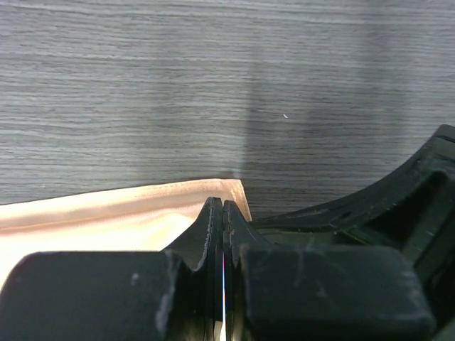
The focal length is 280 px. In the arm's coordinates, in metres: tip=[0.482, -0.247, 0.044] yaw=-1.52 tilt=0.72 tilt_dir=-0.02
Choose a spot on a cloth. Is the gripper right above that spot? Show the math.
Cloth: pixel (138, 218)
Going straight down, the gripper lands at: (219, 195)
Offset right in the image: about -0.051 m
Offset up in the image: about -0.014 m
Image right, in the arm's axes = (cos(yaw), sin(yaw)) = (cos(-1.52), sin(-1.52)) = (0.051, -0.999)
Image up, in the arm's axes = (-sin(yaw), cos(yaw)) = (0.999, 0.051)
Move = offset right * image right + offset up * image up = -0.051 * (0.051, -0.999) + (-0.014) * (0.999, 0.051) = (-0.017, 0.050) m
Goal = tip + move = (0.482, -0.247) + (-0.017, 0.050) = (0.465, -0.197) m
Length of the move = sqrt((-0.017)^2 + 0.050^2) = 0.053 m
Lined up (within 0.02 m)? 0.053 >= 0.02, so no
